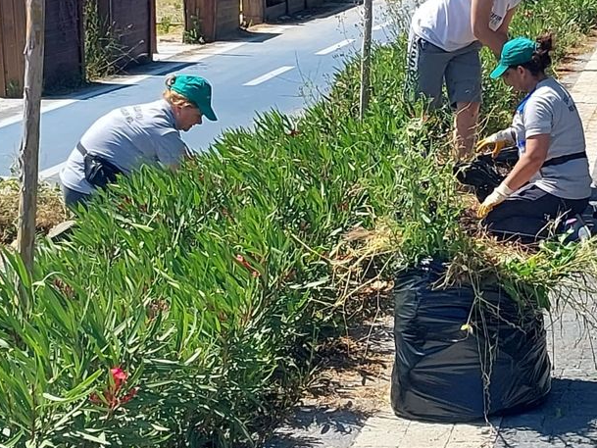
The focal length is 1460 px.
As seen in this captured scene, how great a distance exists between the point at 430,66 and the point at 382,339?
2.52 m

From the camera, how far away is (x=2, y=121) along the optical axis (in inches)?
544

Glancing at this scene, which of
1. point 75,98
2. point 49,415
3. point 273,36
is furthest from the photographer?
point 273,36

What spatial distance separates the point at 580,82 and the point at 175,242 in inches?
358

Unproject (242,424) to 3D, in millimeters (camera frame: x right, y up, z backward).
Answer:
(-186, -675, -4953)

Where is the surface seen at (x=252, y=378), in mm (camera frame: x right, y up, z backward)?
(-159, -541, -5142)

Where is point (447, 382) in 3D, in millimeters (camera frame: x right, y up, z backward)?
(537, -572, -5254)

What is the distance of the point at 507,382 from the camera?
206 inches

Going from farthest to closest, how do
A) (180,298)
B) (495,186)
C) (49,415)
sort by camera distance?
(495,186)
(180,298)
(49,415)

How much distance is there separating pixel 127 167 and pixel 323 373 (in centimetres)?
204

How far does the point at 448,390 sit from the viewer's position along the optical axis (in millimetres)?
5254

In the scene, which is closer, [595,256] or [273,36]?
[595,256]

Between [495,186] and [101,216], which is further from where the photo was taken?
[495,186]

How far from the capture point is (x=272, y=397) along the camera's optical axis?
5522 millimetres

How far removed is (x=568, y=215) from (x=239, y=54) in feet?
40.6

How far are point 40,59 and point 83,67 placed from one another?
11.1 m

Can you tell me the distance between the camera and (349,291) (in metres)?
6.05

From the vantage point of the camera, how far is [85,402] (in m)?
3.88

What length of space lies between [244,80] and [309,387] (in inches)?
428

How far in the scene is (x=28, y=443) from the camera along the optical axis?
12.1ft

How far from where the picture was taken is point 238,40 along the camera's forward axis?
67.3 ft

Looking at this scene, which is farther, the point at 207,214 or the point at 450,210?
the point at 207,214

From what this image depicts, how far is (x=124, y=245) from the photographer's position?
5.83 metres
